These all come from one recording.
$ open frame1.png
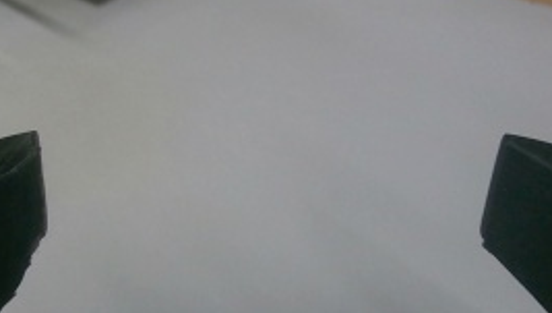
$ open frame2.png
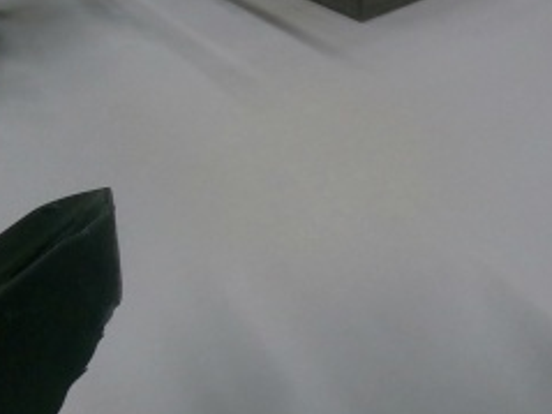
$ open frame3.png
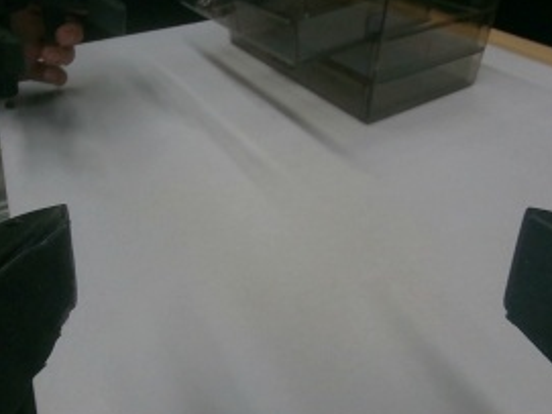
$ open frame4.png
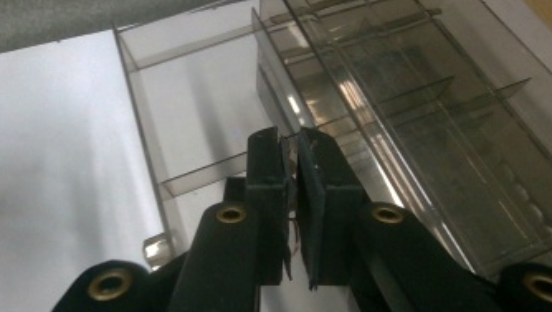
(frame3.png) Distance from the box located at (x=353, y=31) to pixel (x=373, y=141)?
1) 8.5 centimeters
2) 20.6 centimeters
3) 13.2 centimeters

1) 8.5 centimeters

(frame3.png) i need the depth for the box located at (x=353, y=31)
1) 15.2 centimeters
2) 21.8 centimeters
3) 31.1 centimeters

3) 31.1 centimeters

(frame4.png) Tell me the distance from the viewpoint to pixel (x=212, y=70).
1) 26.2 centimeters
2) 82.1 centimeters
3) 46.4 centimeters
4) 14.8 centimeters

1) 26.2 centimeters

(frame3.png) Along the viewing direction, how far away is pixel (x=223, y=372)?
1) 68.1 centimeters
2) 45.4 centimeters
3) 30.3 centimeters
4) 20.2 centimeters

4) 20.2 centimeters

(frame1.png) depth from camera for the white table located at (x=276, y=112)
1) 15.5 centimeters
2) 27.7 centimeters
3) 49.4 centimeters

2) 27.7 centimeters

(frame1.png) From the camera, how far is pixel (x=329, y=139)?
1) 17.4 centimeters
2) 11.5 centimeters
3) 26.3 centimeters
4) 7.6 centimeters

3) 26.3 centimeters

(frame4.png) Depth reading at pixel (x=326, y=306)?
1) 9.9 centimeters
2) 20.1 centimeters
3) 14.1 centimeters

2) 20.1 centimeters

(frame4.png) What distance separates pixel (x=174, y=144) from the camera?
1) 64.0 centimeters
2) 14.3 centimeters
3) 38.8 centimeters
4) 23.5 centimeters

4) 23.5 centimeters

